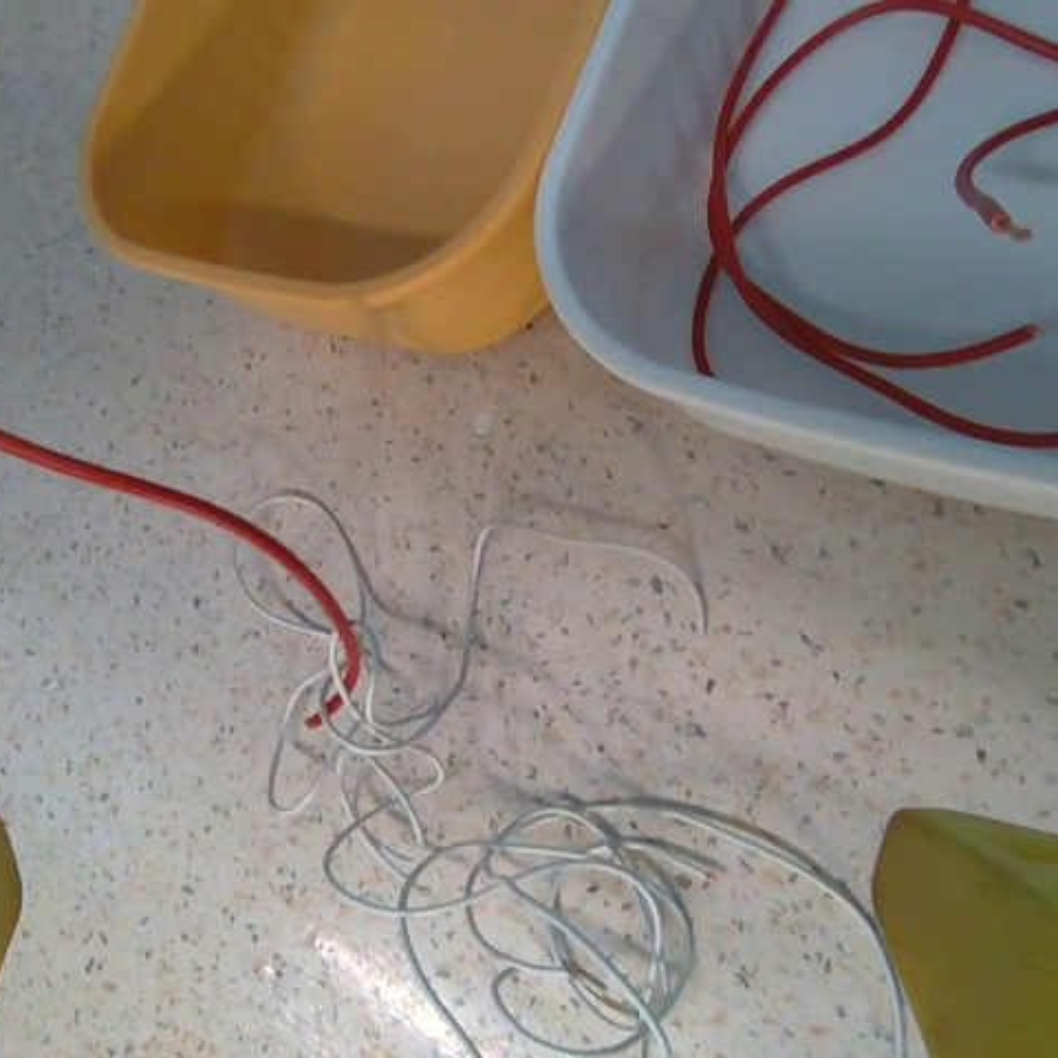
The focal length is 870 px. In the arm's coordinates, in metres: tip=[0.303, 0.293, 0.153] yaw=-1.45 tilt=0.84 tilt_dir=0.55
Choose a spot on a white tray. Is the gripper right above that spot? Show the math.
White tray: pixel (876, 252)
Going straight down, the gripper lands at: (679, 818)
Offset right in the picture ≈ 0.063 m
Offset up in the picture ≈ 0.137 m
Picture right, in the arm's axes = (cos(yaw), sin(yaw)) = (cos(-1.45), sin(-1.45)) = (0.121, -0.993)
Picture up, in the arm's axes = (-sin(yaw), cos(yaw)) = (0.993, 0.121)
Move = offset right · picture right + offset up · picture up = 0.063 · (0.121, -0.993) + 0.137 · (0.993, 0.121) = (0.144, -0.046) m
Target = tip + move = (0.303, 0.293) + (0.144, -0.046) = (0.447, 0.247) m
Distance to move = √(0.144² + (-0.046)²) = 0.151 m
Lined up (within 0.02 m)? 0.151 ≥ 0.02, so no
